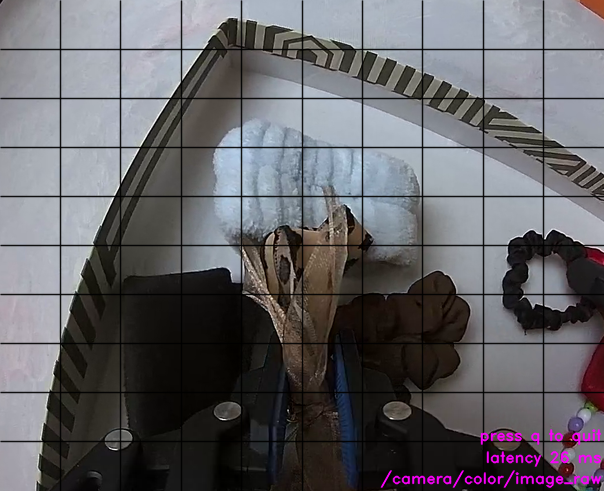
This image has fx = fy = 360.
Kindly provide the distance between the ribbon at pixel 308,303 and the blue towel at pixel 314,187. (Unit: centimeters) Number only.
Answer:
4.2
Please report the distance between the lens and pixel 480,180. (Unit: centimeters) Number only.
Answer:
18.2
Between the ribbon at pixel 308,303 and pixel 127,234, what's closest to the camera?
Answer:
ribbon at pixel 308,303
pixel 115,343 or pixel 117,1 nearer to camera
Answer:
pixel 115,343
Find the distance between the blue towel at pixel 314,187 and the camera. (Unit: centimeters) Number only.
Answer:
12.3
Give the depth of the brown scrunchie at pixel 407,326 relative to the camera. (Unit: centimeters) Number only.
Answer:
12.9
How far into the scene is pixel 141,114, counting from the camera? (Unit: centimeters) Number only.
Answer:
16.5
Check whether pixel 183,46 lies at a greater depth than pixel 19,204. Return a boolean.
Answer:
true
